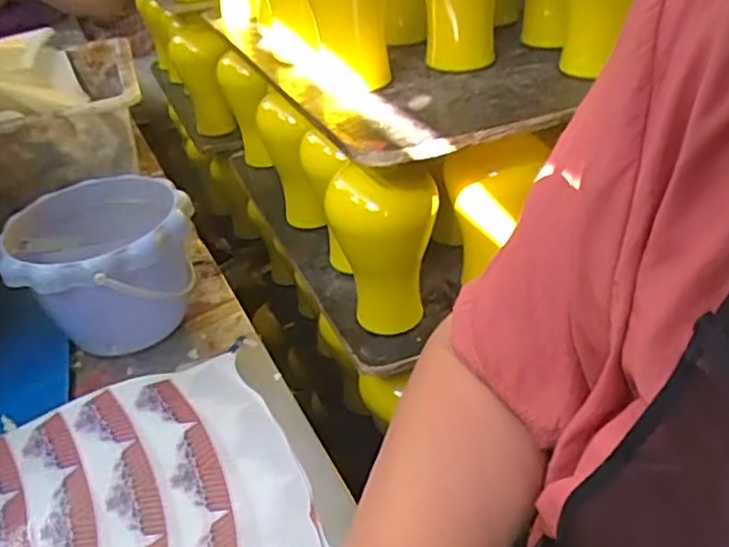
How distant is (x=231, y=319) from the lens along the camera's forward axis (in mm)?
625

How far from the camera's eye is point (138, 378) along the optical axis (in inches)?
21.44

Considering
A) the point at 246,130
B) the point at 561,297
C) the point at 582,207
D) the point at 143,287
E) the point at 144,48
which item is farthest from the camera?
the point at 144,48

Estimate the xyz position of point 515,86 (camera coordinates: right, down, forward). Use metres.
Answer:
(0.143, -0.177, 0.631)

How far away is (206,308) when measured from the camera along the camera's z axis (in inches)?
25.49

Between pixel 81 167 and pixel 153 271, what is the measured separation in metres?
0.344

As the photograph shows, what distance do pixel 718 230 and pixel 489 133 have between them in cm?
36.1

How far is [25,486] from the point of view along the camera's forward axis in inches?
18.50

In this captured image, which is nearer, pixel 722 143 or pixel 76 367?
pixel 722 143

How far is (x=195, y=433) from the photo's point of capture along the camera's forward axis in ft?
1.621

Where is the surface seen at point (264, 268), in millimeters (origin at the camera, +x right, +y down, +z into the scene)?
(-214, -11, 1414)

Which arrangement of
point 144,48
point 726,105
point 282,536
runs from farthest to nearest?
point 144,48, point 282,536, point 726,105

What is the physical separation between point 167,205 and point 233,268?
35.50 inches

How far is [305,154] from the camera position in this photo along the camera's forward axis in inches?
30.68

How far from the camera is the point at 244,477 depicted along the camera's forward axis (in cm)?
46.1

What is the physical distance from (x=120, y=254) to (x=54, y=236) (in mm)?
129

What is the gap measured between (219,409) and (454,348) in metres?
0.243

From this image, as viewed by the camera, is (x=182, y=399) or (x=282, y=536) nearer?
(x=282, y=536)

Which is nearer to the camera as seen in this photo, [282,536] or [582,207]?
[582,207]

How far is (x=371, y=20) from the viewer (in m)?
0.646

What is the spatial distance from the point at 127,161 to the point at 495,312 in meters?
0.633

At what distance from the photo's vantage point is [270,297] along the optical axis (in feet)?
4.408

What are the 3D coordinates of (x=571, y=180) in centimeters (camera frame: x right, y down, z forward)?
(8.5, -3.8, 27.2)
